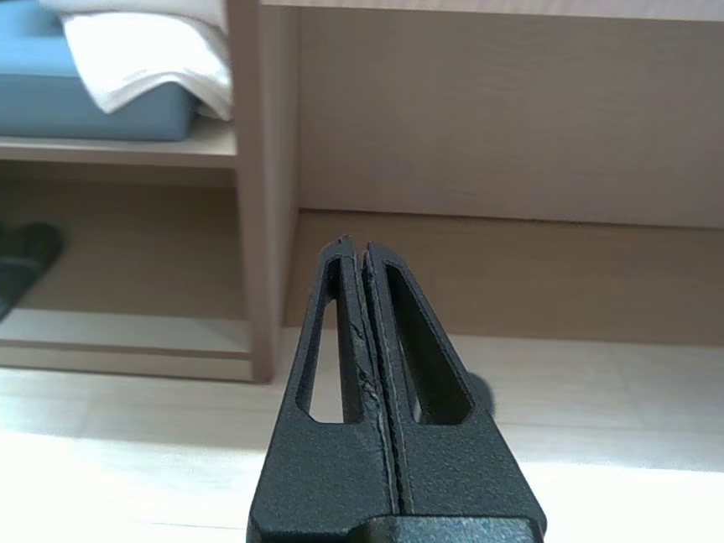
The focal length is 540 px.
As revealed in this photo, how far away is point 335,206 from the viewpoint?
4.242 ft

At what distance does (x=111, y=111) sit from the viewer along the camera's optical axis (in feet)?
2.00

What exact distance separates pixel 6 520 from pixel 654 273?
1.26 metres

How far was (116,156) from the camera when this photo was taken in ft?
2.12

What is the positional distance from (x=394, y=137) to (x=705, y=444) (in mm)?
792

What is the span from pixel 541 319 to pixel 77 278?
88.2 cm

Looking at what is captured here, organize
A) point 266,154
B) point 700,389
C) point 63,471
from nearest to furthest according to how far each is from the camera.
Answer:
point 266,154, point 63,471, point 700,389

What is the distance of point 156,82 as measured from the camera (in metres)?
0.60

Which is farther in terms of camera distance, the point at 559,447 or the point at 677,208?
the point at 677,208

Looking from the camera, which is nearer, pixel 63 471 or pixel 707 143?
pixel 63 471

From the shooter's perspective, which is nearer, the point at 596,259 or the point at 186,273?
the point at 186,273

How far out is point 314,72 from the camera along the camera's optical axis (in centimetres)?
109.8

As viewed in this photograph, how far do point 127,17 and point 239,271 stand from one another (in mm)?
473

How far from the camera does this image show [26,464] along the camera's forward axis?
0.76m

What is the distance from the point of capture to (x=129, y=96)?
1.970 feet

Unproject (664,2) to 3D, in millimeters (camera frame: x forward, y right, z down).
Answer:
(541, 288, -258)

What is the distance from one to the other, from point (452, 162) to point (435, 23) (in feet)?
0.98

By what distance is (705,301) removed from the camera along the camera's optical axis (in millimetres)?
1144

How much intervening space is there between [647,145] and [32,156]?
3.833 feet

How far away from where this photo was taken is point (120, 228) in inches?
42.16

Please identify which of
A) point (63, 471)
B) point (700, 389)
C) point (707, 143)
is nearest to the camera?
point (63, 471)

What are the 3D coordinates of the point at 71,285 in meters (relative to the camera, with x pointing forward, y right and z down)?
(0.944, -0.531, 0.025)

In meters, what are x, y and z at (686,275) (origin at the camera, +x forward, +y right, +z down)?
(1.198, 0.685, 0.009)
